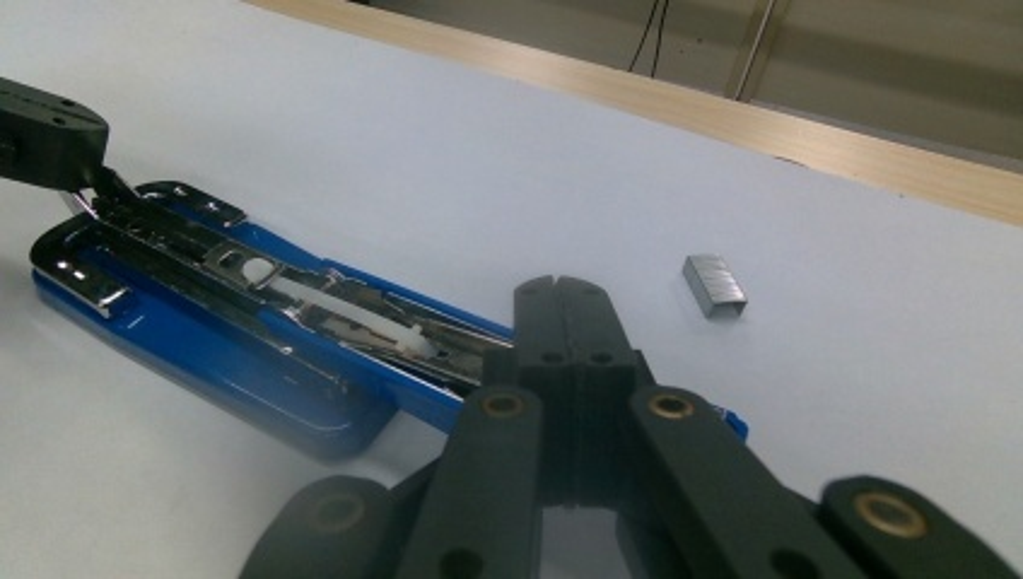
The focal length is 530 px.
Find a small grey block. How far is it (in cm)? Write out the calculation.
Position in the image: (715, 288)
Endpoints: (696, 295), (732, 275)
Span in the image = √((732 - 696)² + (295 - 275)²) = 41 px
Real span ≈ 1.4 cm
Distance from the camera = focal length · real span / span in the image = 530 · 1.4 / 41 = 18.1 cm
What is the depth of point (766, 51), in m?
1.201
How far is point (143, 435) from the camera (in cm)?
13.9
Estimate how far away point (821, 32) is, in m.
1.133
